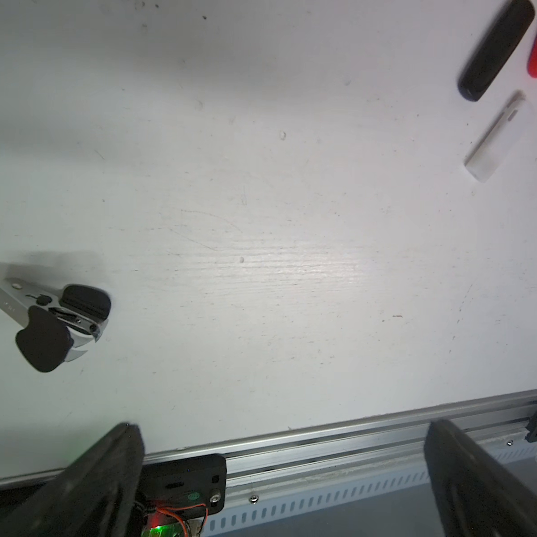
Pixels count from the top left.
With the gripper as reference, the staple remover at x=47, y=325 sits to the left.
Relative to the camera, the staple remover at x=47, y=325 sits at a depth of 15cm.
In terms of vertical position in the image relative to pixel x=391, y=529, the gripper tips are further up.
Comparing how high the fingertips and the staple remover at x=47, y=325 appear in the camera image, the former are lower.
